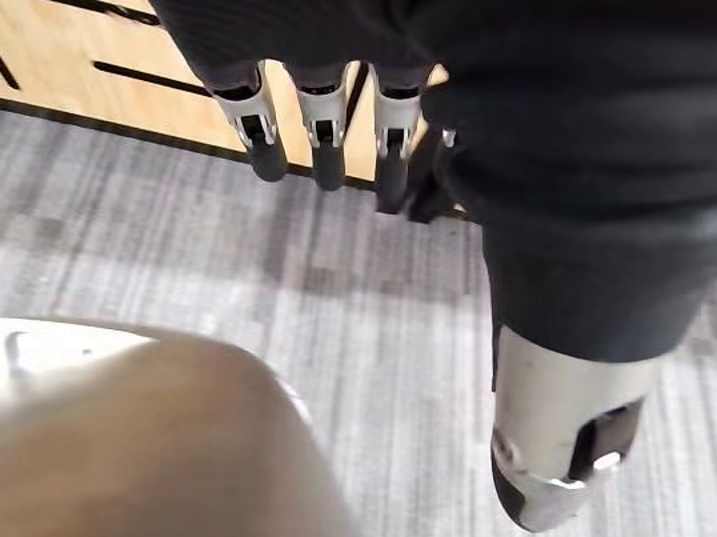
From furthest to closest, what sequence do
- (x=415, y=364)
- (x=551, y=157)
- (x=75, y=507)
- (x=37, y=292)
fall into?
(x=415, y=364), (x=37, y=292), (x=75, y=507), (x=551, y=157)

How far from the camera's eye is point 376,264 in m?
0.746

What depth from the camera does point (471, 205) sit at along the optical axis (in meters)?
0.069

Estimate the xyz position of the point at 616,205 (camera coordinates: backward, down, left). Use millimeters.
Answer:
(-55, -9, -35)

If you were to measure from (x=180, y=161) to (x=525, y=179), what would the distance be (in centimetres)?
74.4

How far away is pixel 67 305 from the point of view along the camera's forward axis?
567mm

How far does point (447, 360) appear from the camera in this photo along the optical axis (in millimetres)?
709

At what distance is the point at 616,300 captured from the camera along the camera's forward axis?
60 millimetres

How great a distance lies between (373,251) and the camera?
755mm

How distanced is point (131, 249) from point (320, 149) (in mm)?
565

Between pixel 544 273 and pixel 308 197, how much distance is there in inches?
28.16

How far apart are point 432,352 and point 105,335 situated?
1.839 feet

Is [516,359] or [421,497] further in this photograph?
[421,497]

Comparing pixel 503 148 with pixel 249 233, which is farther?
pixel 249 233

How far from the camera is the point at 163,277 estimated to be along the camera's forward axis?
0.617 meters

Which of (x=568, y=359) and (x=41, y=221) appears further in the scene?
(x=41, y=221)

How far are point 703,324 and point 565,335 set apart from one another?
3.734 feet

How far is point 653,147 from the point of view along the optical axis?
0.162ft

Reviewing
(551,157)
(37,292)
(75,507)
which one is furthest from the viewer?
(37,292)

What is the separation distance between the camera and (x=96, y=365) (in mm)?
208

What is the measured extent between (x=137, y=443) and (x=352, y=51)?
0.574 ft

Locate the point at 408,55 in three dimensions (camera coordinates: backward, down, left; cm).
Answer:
(-8.5, -4.4, -1.0)

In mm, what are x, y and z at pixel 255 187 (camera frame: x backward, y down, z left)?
(-731, -144, 183)
